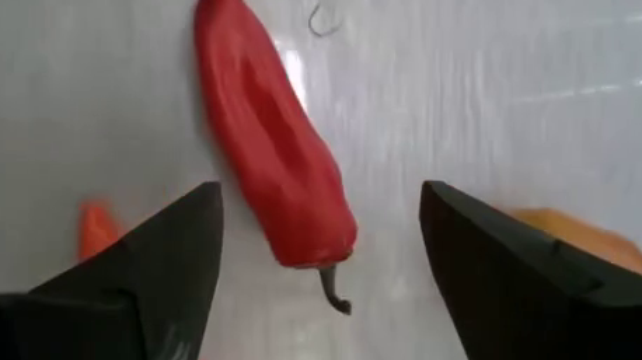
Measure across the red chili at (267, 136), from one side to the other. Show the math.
Real size ≈ 13.1 cm
Edge pixels: (198, 3), (334, 264)
Size in pixels = √((334 - 198)² + (264 - 3)²) = 294 px
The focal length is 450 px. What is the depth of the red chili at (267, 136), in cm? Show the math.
Depth = focal length · real size / size in pixels = 450 · 13.1 / 294 = 20.1 cm
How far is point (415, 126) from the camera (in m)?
0.226
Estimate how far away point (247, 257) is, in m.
0.211
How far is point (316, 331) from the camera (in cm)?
21.6
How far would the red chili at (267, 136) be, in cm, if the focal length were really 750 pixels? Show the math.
Depth = focal length · real size / size in pixels = 750 · 13.1 / 294 = 33.4 cm
